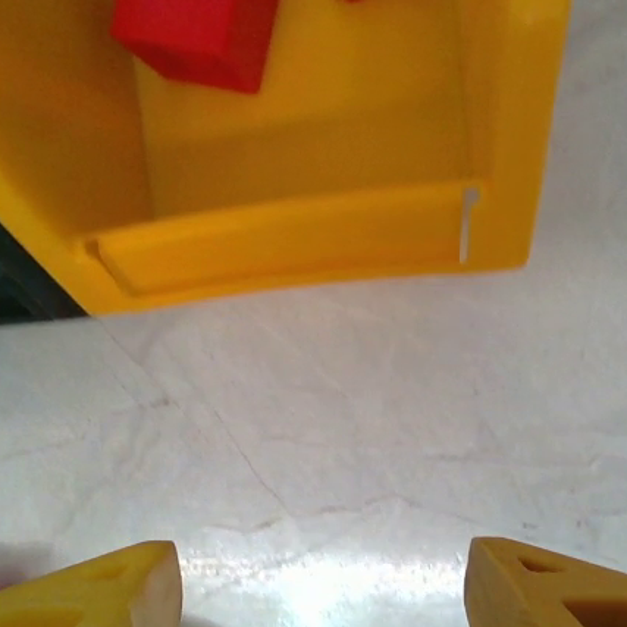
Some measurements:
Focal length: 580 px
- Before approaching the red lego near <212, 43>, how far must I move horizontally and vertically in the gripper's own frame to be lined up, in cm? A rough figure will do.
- 3 centimetres left and 8 centimetres up
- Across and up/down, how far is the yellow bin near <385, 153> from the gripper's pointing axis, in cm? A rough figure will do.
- 2 centimetres right and 5 centimetres up
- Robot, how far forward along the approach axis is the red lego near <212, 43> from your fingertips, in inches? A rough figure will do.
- 4 inches
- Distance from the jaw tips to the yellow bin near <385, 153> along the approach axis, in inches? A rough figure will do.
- 4 inches
